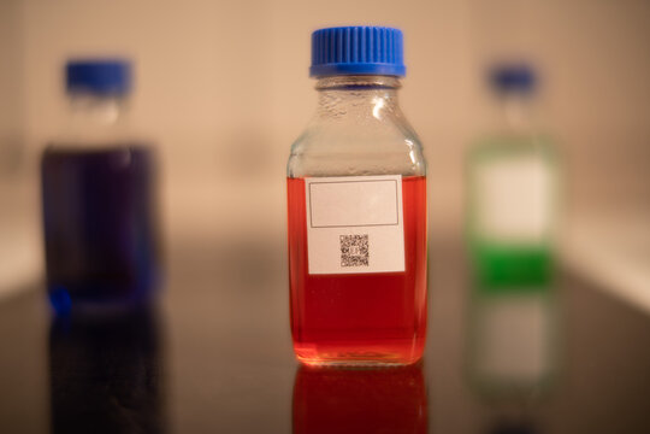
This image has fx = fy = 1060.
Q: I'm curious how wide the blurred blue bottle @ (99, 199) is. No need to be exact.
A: 3 in
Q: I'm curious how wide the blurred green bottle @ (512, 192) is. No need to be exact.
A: 3 in
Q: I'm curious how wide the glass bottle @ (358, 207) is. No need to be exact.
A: 3 in
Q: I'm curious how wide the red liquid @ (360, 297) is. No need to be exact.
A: 3 in
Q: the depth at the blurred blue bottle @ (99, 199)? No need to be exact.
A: 31 in
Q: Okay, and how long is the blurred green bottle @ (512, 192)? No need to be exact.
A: 7 in
